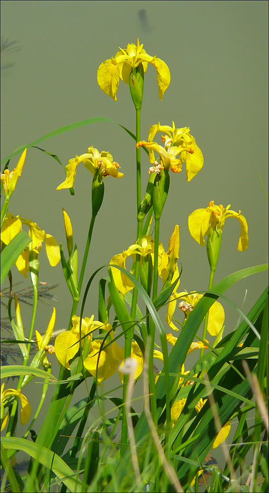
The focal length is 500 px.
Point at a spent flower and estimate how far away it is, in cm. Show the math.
Pixel: (92, 165)
Endpoints: (57, 187), (115, 161)
Apparent span = √((115 − 57)² + (187 − 161)²) = 64 px
Real span ≈ 8.2 cm
Distance = focal length × real span / apparent span = 500 × 8.2 / 64 = 64.1 cm
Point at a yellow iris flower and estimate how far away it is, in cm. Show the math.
Pixel: (126, 67)
Endpoints: (97, 73), (166, 65)
Apparent span = √((166 − 97)² + (73 − 65)²) = 69 px
Real span ≈ 8.6 cm
Distance = focal length × real span / apparent span = 500 × 8.6 / 69 = 62.3 cm
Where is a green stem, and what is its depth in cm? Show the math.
Pixel: (137, 273)
Endpoints: (120, 453), (139, 111)
Apparent span = √((139 − 120)² + (453 − 111)²) = 343 px
Real span ≈ 37.6 cm
Distance = focal length × real span / apparent span = 500 × 37.6 / 343 = 54.8 cm
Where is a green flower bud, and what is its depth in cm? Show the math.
Pixel: (160, 191)
Endpoints: (155, 218), (165, 168)
Apparent span = √((165 − 155)² + (218 − 168)²) = 51 px
Real span ≈ 5.7 cm
Distance = focal length × real span / apparent span = 500 × 5.7 / 51 = 55.9 cm
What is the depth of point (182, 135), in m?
0.626
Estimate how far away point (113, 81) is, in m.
0.622
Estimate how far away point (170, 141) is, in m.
0.628
